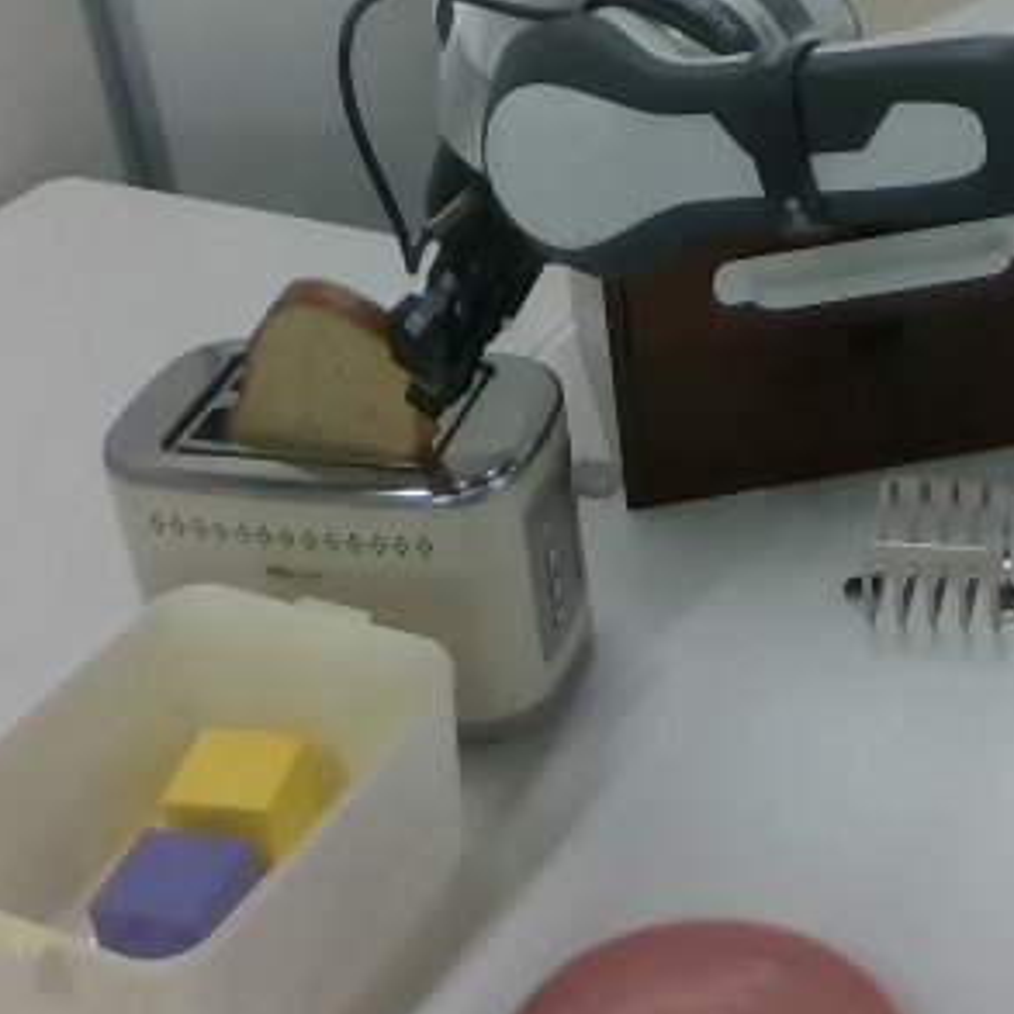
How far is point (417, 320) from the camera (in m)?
1.000
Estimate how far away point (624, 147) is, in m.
0.779
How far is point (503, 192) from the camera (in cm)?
81.8
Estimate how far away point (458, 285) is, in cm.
100.2
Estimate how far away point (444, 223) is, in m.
0.990
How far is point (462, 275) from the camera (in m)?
1.000
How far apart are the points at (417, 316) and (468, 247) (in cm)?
4.3
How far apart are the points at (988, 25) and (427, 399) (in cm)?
45.0
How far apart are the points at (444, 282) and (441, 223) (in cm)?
3.0
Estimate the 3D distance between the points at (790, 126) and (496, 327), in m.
0.368
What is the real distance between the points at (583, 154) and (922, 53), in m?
0.139
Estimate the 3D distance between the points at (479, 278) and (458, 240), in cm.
2.7
